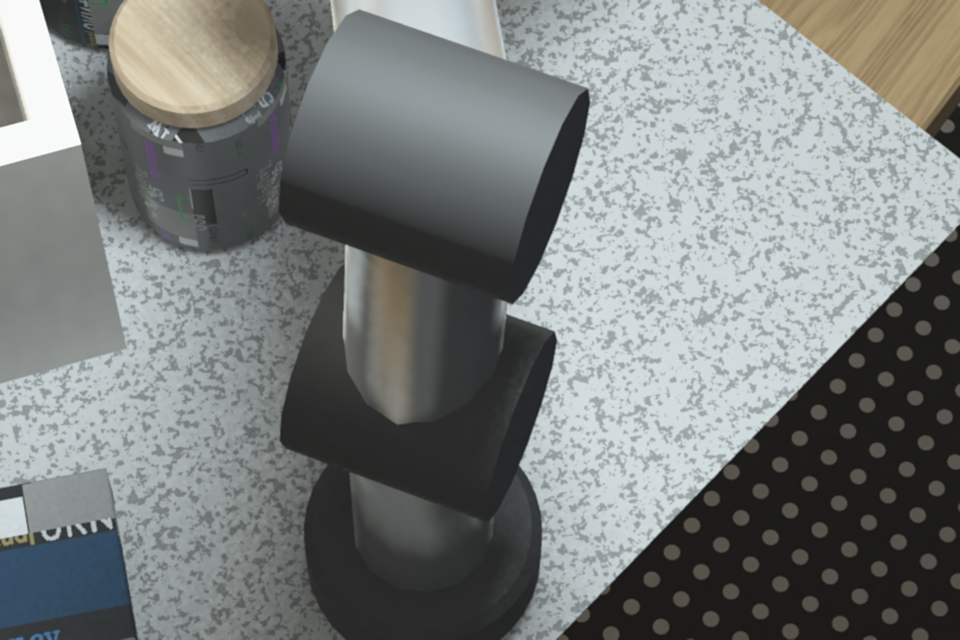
Please tell me the depth of the jar at 201,116 as seen from the camera. Answer in cm. Roughly is fine.
118

Pixel 61,628 is how far from the camera in cm? Roughly is fine.
119

How far is the jar at 201,116 away from pixel 172,2 in cm? Roughly is fine.
5

What's the camera's distance to pixel 172,2 in cm? Roughly is fine.
119

Which of pixel 85,141 or pixel 824,509 is the shorter distance from the camera?
pixel 85,141

